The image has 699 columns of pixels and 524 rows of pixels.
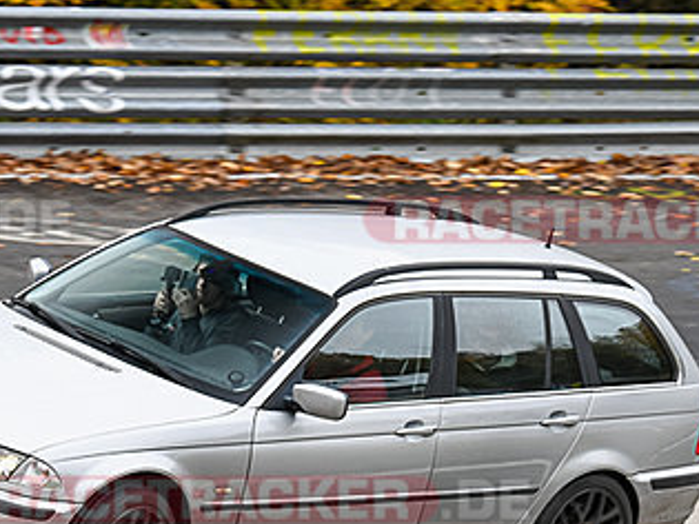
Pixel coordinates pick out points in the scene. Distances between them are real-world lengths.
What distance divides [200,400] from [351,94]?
703 inches

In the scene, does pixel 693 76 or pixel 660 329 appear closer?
pixel 660 329

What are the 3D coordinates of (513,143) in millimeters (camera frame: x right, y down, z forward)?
(1372, -992, 35796)

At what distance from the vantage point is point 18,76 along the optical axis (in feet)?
108

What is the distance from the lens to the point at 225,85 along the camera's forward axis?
34086mm

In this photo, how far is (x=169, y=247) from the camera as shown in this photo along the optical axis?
1899cm

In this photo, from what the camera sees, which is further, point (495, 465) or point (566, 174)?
point (566, 174)

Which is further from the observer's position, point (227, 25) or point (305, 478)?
point (227, 25)

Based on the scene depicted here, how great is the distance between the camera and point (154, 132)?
33696mm

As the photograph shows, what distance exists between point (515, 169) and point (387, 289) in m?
17.3

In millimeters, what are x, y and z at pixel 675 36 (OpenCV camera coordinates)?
(2802, -1935, 36834)

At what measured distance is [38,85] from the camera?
3302 centimetres

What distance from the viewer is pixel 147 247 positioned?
62.9ft

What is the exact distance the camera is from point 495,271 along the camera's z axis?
62.4 feet

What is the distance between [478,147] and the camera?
35539mm

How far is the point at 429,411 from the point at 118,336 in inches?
53.3

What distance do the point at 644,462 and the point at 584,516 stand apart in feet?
1.33

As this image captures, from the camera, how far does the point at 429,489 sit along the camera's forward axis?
715 inches

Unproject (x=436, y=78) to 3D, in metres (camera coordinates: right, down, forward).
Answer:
(0.71, -1.50, 35.13)

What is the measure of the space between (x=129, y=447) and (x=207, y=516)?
738mm

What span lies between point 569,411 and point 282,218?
6.53ft
